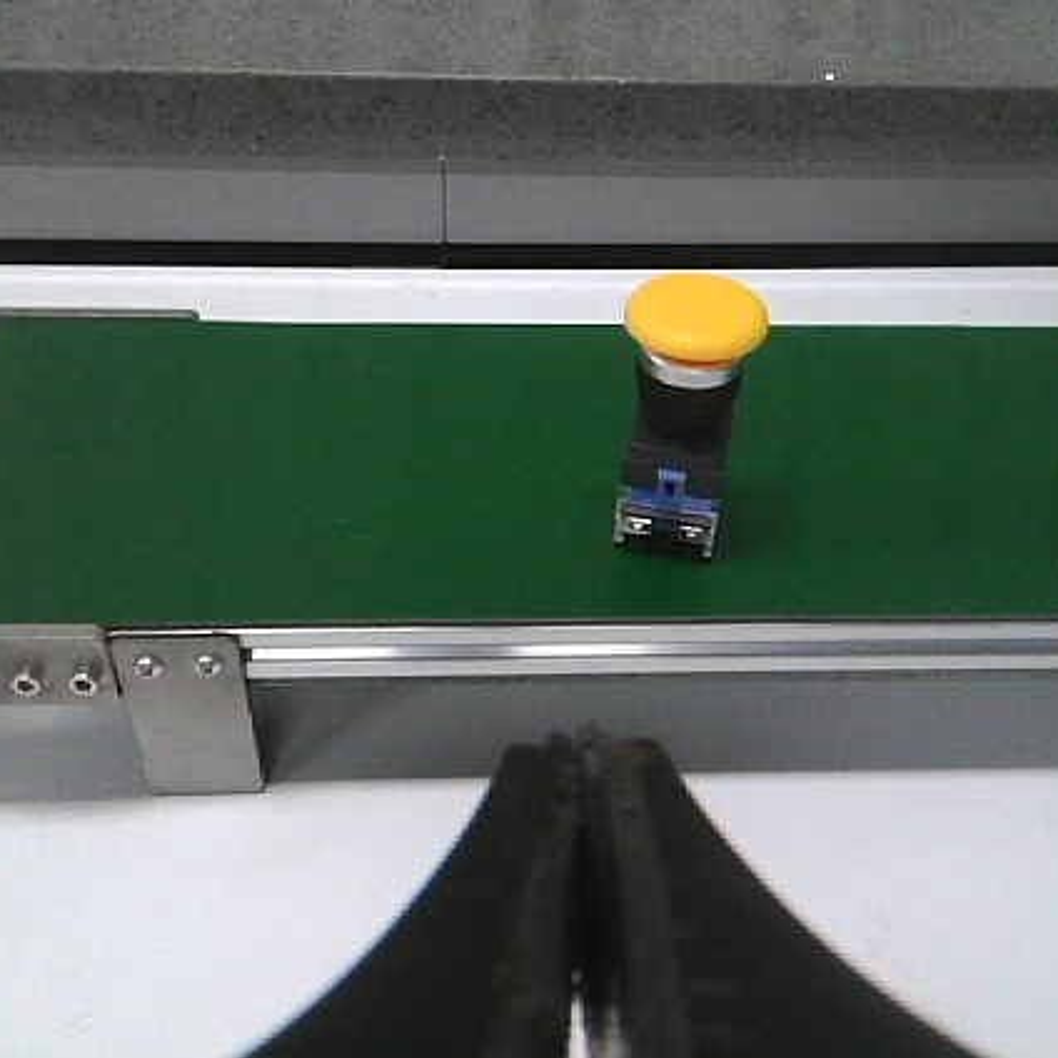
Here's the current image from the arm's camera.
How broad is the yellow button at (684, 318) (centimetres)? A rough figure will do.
About 4 cm.

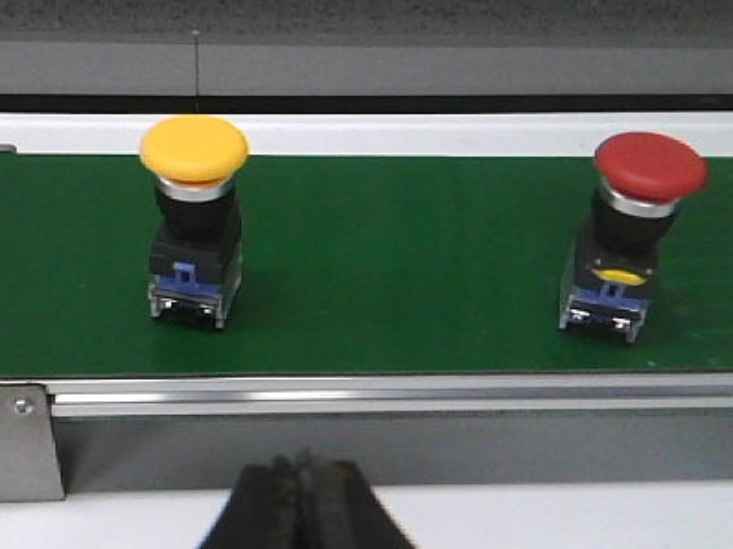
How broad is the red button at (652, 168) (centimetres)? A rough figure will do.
About 4 cm.

